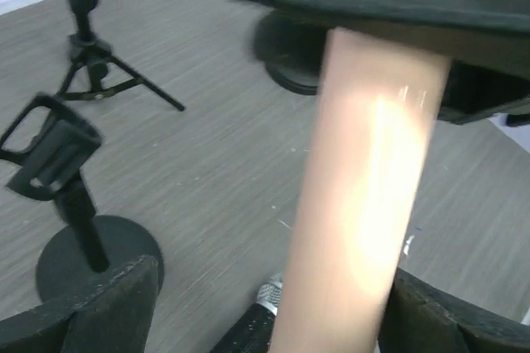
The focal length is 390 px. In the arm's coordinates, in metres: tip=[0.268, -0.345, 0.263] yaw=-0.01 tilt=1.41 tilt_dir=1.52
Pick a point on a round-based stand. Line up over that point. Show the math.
Round-based stand: pixel (63, 271)
Spot straight below the gripper: (261, 266)
Gap right in the image ≈ -0.135 m
Gap up in the image ≈ 0.075 m
Image right, in the arm's axes = (cos(yaw), sin(yaw)) = (cos(-0.01), sin(-0.01)) = (1.000, -0.010)
Image up, in the arm's axes = (-sin(yaw), cos(yaw)) = (0.010, 1.000)
Move = gap right · image right + gap up · image up = -0.135 · (1.000, -0.010) + 0.075 · (0.010, 1.000) = (-0.134, 0.076) m
New position = tip + move = (0.268, -0.345) + (-0.134, 0.076) = (0.134, -0.269) m
Distance to move = √((-0.134)² + 0.076²) = 0.154 m
Lined up to begin with (within 0.02 m)? 0.154 ≥ 0.02, so no
